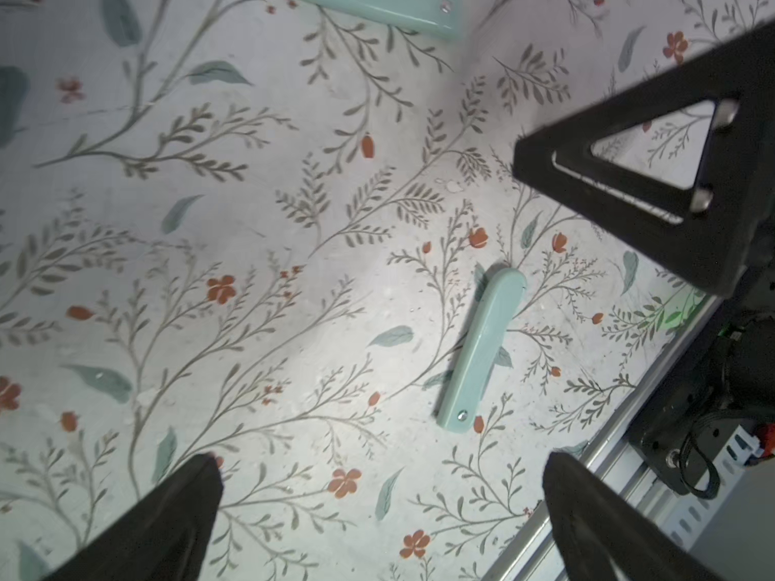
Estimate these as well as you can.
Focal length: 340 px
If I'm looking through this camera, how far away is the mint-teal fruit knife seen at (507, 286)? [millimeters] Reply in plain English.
I'd estimate 194 millimeters.
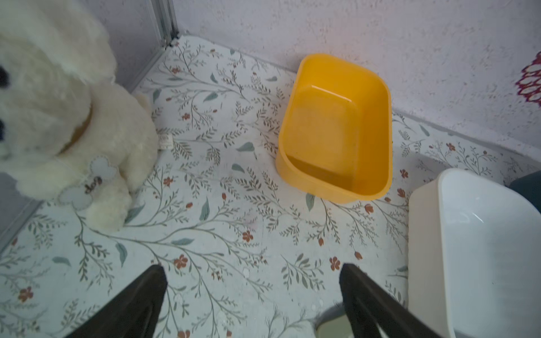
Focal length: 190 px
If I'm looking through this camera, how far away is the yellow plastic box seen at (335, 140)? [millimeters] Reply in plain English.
I'd estimate 345 millimeters.
